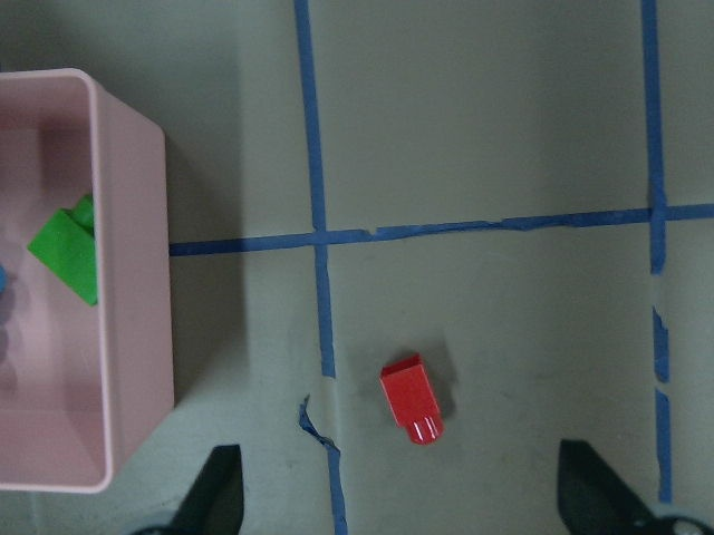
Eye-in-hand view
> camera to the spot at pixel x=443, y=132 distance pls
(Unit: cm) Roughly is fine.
36
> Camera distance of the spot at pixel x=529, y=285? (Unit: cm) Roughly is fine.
37
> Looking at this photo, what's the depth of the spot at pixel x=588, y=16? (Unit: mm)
349
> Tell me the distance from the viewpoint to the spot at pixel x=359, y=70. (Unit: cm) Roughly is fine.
36
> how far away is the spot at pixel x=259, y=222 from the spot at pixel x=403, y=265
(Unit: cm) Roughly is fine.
11
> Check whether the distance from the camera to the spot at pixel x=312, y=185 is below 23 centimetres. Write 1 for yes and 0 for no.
0
